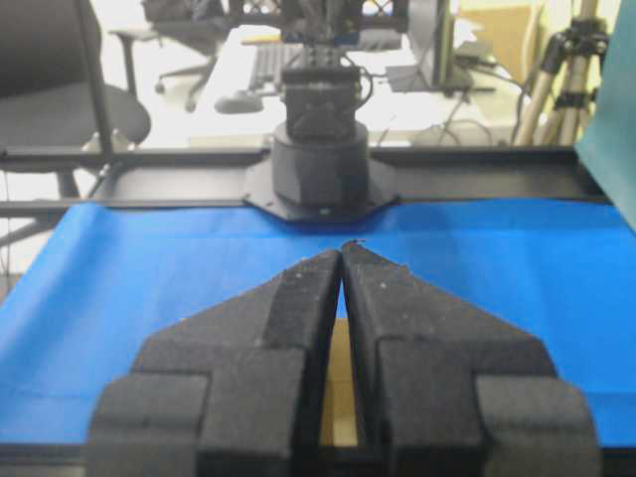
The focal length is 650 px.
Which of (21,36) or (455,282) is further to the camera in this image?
(21,36)

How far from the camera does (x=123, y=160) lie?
0.925m

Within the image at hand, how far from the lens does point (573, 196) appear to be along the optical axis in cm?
82.1

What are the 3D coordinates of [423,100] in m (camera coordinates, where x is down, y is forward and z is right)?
(-0.376, 1.659, 0.282)

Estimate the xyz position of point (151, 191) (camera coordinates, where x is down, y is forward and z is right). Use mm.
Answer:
(-74, 859, -216)

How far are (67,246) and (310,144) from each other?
300 mm

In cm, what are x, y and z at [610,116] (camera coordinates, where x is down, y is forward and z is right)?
(-15.5, 76.6, 35.2)

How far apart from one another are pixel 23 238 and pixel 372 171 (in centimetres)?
44.4

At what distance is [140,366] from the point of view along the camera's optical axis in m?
0.084

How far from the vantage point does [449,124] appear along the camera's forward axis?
151.6 cm

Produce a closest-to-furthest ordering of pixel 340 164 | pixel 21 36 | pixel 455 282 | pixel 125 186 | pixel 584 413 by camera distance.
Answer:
pixel 584 413 < pixel 455 282 < pixel 340 164 < pixel 125 186 < pixel 21 36

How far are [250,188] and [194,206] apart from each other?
0.075 m

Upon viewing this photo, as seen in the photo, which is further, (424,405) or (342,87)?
(342,87)

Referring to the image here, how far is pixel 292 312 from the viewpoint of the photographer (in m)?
0.106

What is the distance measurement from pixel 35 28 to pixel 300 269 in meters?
1.688

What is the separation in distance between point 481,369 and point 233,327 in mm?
37

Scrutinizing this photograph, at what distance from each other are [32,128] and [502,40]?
5.763 feet

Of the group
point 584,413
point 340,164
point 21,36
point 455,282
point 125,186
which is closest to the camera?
point 584,413

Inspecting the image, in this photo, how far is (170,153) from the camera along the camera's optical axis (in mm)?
930

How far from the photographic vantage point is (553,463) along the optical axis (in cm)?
7.8

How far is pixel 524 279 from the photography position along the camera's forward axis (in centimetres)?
64.8

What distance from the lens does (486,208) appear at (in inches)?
30.81

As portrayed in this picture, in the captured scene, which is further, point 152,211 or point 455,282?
point 152,211
